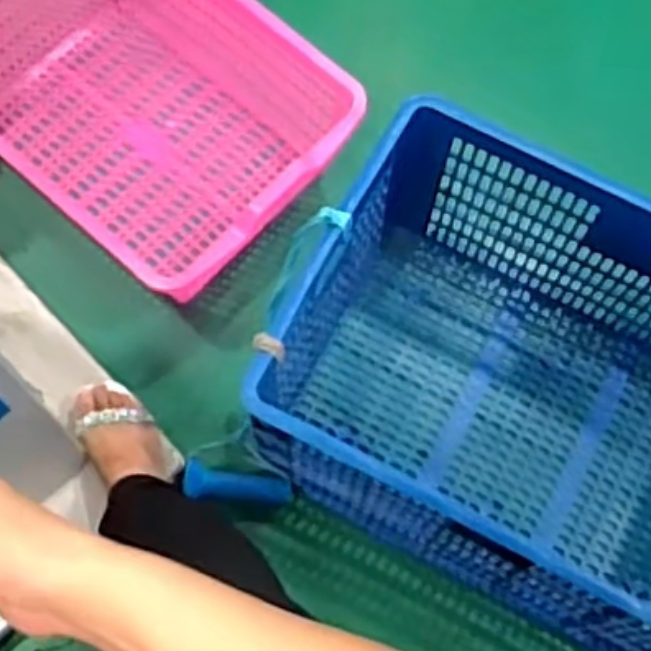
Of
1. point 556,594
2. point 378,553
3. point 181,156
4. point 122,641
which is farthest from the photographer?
point 181,156

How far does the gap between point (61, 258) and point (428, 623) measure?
0.653 m

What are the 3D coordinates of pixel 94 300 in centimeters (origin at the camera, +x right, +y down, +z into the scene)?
(-29.6, -3.1, 125.4)

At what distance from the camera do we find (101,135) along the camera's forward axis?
1.327m

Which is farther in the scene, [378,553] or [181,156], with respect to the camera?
[181,156]

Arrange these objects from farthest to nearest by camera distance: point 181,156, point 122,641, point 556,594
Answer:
point 181,156
point 556,594
point 122,641

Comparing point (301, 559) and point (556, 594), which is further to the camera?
point (301, 559)

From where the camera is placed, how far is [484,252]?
1251 mm

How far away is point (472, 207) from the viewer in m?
1.218

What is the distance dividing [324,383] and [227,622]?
2.650 ft

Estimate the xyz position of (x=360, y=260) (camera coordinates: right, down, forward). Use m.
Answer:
(0.043, -0.076, 1.170)

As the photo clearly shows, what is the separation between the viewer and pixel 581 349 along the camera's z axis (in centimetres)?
122.6

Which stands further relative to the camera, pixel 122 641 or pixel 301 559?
pixel 301 559

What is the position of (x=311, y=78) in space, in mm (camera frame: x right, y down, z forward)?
(-17, -313, 1259)

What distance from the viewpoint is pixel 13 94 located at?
1.331m

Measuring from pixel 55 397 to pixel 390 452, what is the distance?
0.412 meters

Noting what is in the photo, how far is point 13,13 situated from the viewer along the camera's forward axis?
1.279m

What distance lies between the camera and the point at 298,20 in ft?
4.906

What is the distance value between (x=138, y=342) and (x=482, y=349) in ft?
1.434

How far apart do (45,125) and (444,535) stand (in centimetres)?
75.5

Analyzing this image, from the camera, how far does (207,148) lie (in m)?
1.305

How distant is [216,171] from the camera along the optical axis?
129.5 cm

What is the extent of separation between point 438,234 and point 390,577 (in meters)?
0.438
